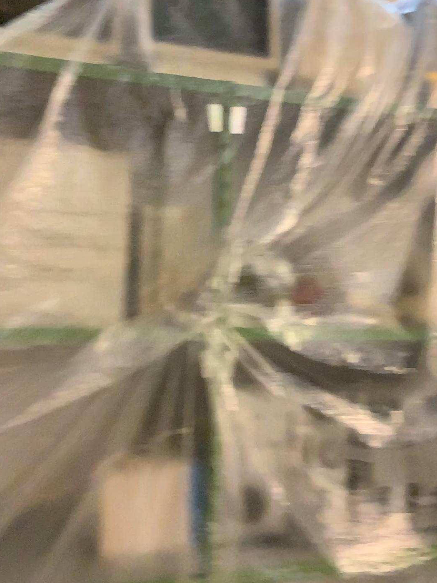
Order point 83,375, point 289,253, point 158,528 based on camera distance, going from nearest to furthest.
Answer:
point 83,375
point 289,253
point 158,528

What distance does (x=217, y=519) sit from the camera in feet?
6.20

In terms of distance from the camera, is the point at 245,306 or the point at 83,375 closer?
the point at 83,375

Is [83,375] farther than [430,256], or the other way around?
[430,256]

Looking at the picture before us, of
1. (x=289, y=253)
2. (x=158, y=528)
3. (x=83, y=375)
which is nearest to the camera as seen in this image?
(x=83, y=375)

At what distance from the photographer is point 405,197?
1906 mm

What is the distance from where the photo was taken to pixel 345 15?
2.01 m

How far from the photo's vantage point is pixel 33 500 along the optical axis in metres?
1.60

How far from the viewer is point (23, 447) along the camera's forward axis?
67.7 inches

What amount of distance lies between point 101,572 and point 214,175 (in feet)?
3.61

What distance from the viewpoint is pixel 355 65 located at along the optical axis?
196 cm

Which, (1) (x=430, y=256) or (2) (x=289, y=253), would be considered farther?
(1) (x=430, y=256)

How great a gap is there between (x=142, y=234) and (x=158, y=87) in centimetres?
38

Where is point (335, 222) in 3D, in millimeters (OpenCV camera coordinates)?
(329, -194, 1864)

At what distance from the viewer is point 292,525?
204 cm

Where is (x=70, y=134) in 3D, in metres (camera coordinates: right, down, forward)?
(-0.36, -0.38, 1.61)

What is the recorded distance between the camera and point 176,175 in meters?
1.72

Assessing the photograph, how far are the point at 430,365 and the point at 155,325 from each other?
77 centimetres

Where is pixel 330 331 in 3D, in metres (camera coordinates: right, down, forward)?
(0.31, 0.11, 1.88)

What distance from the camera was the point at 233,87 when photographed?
1.77m

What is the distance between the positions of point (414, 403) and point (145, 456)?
31.3 inches

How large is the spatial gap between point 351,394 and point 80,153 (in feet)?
3.15

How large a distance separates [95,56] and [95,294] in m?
0.63
